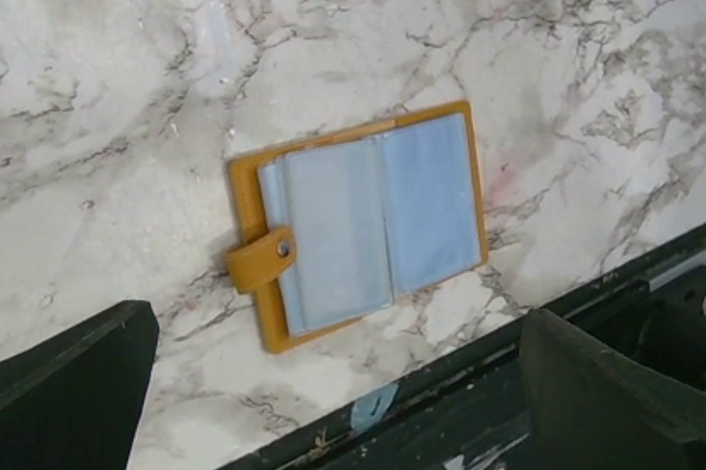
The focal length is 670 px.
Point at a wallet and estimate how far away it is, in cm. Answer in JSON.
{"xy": [360, 216], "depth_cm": 35.9}
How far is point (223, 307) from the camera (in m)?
0.333
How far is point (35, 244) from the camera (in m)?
0.278
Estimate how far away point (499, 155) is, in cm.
42.7
